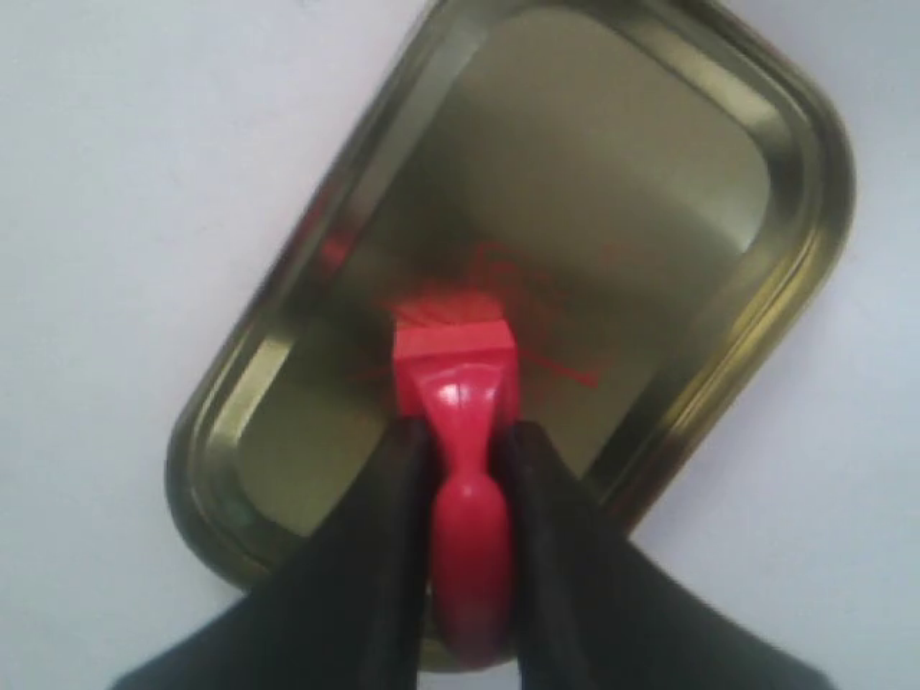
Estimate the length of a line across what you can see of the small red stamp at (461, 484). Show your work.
True span ≈ 6.5 cm
Edge pixels: (452, 294), (470, 660)
Apparent span = √((470 − 452)² + (660 − 294)²) = 366 px
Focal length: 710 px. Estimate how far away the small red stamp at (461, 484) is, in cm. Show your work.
Distance = focal length × true span / apparent span = 710 × 6.5 / 366 = 12.6 cm
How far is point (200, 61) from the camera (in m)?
0.130
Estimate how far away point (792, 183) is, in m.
0.138
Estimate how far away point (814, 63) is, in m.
0.138
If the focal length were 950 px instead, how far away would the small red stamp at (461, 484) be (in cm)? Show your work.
Distance = focal length × true span / apparent span = 950 × 6.5 / 366 = 16.9 cm
